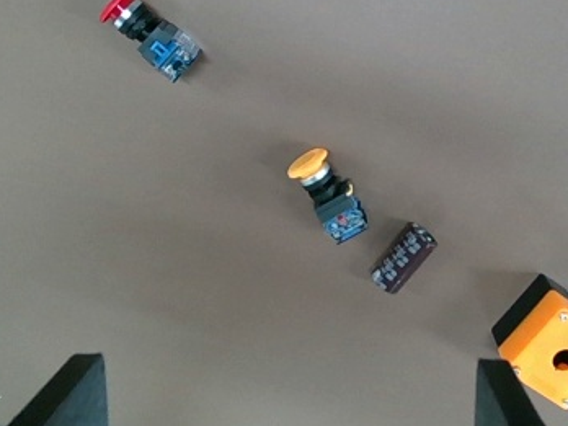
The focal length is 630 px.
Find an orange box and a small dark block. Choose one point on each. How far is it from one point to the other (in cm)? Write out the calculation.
Orange box: at (559, 340), depth ≈ 53.5 cm
Small dark block: at (405, 257), depth ≈ 55.8 cm
Offset across the image ≈ 14.5 cm
Depth offset = 55.8 - 53.5 = 2.3 cm
Straight-line distance = √(offset across the image² + depth offset²) = √(14.5² + 2.3²) = 14.7 cm
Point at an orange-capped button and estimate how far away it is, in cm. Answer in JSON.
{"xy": [327, 188], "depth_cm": 54.1}
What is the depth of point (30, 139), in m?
0.56
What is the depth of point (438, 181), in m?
0.56
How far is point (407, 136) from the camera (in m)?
0.55
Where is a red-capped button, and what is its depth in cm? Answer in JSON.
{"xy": [146, 38], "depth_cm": 50.6}
